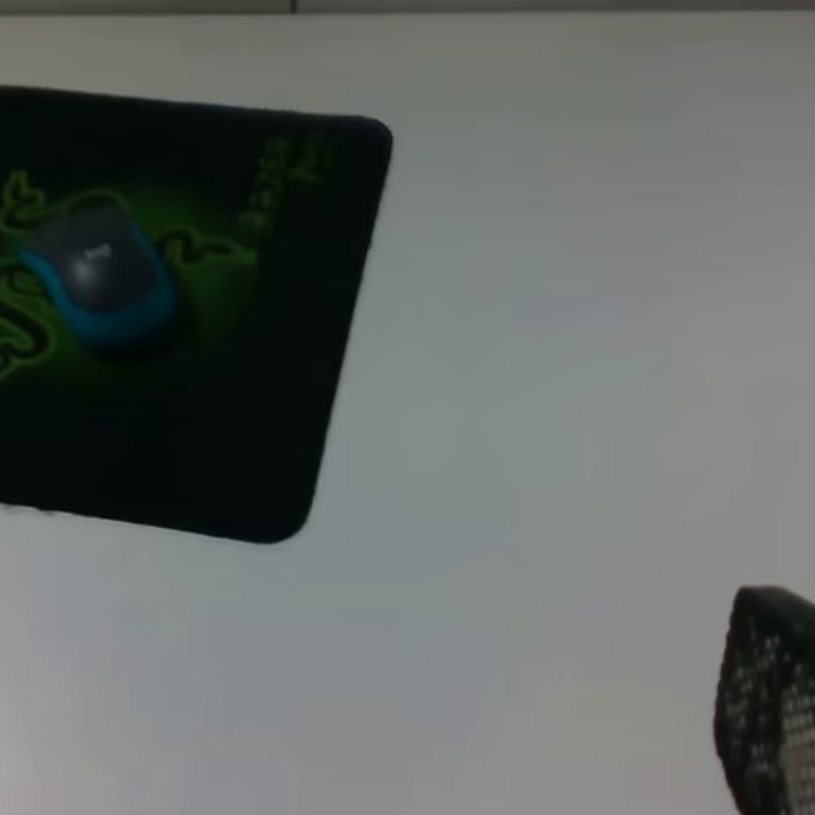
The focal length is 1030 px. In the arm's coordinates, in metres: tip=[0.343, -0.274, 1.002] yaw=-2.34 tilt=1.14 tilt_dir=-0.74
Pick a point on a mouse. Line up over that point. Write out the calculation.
Mouse: at (102, 270)
Spot straight below the gripper: below the image
Gap right in the image ≈ -0.091 m
Gap up in the image ≈ 0.304 m
Image right, in the arm's axes = (cos(yaw), sin(yaw)) = (cos(-2.34), sin(-2.34)) = (-0.696, -0.718)
Image up, in the arm's axes = (-sin(yaw), cos(yaw)) = (0.718, -0.696)
Move = gap right * image right + gap up * image up = -0.091 * (-0.696, -0.718) + 0.304 * (0.718, -0.696) = (0.282, -0.146) m
Target = tip + move = (0.343, -0.274) + (0.282, -0.146) = (0.625, -0.420) m
Length of the move = sqrt(0.282^2 + (-0.146)^2) = 0.318 m
Lined up before moving (within 0.02 m)? 0.318 >= 0.02, so no
